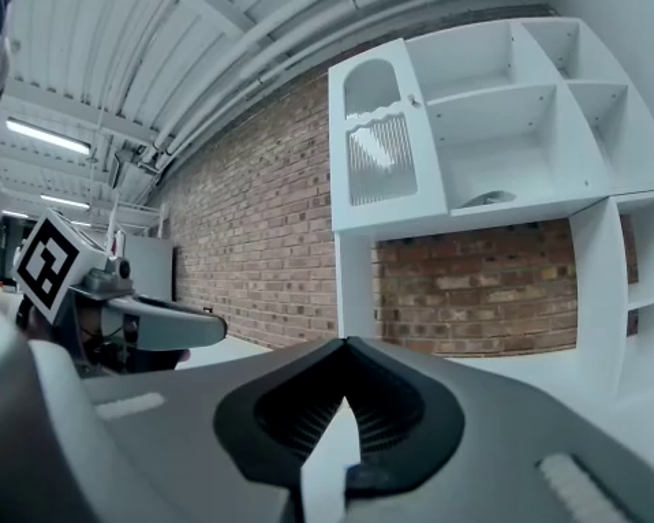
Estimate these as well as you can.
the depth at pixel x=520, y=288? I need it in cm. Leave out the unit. 52.4
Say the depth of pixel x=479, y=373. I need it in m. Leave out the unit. 0.061
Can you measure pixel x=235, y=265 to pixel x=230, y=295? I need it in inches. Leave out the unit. 8.5
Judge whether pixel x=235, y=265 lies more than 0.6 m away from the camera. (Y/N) Y
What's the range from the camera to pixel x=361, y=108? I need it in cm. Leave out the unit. 52.7
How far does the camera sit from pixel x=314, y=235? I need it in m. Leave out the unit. 0.988
